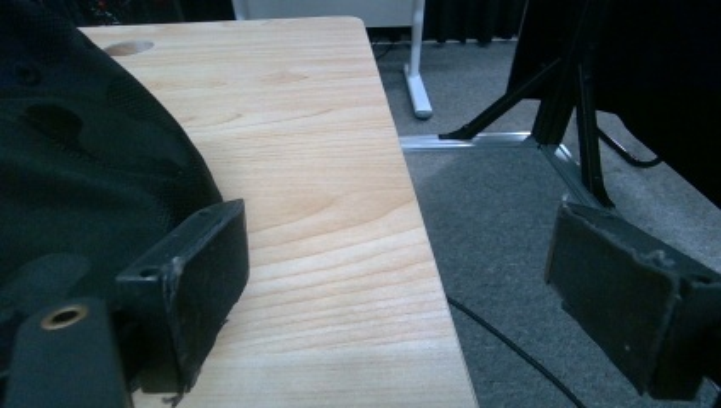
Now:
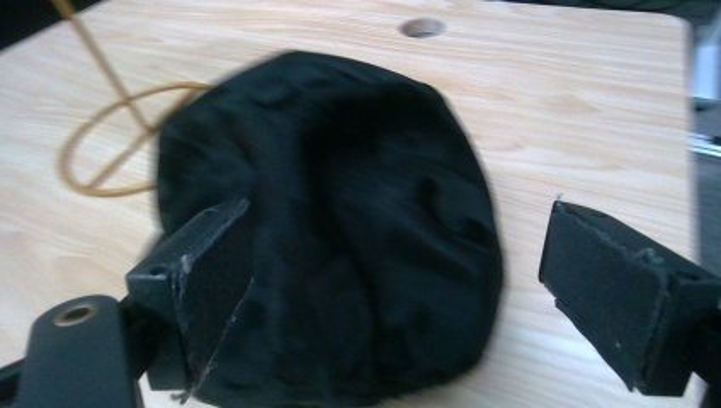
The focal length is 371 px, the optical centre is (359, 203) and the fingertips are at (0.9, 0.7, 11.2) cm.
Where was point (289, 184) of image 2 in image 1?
out of view
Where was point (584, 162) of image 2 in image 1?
[300, 113]
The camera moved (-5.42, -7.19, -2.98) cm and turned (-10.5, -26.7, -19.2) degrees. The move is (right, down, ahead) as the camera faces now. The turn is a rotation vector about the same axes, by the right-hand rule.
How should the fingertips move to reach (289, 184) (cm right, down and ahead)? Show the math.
Match in image 1: out of view, so can't triangulate
Depth ≈ 14.8 cm
Right of the camera = (x - centre x) * depth / focal length = (289 - 359) * 14.8 / 371 = -2.8 cm
Down from the camera = (y - centre y) * depth / focal length = (184 - 203) * 14.8 / 371 = -0.8 cm
From the fingertips = (right, down, depth) - fingertips = (-2.8, -0.8, 14.8) - (0.9, 0.7, 11.2) = (-3.7, -1.5, 3.6) cm
Between the fingers? no
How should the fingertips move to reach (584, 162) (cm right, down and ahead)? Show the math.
Match in image 1: (300, 113)
Lens distortion: small
With the camera's turn undone = (300, 113) rotated by (10.5, 26.7, 19.2) degrees = (527, 44)
Parallax in y = 44 - 162 = -118 px
Pixels from centre = 44 - 203 = -159 px
Depth = (focal length * move down - pixels from centre * move ahead) / parallax = (371 * (-7.19) - (-159) * (-2.98)) / (-118) = (-2667.49 - 473.82) / (-118) = -3141.31 / (-118) = 26.6 cm
Right of the camera = (x - centre x) * depth / focal length = (584 - 359) * 26.6 / 371 = 16.1 cm
Down from the camera = (y - centre y) * depth / focal length = (162 - 203) * 26.6 / 371 = -2.9 cm
From the fingertips = (right, down, depth) - fingertips = (16.1, -2.9, 26.6) - (0.9, 0.7, 11.2) = (15.2, -3.6, 15.4) cm
Between the fingers? no
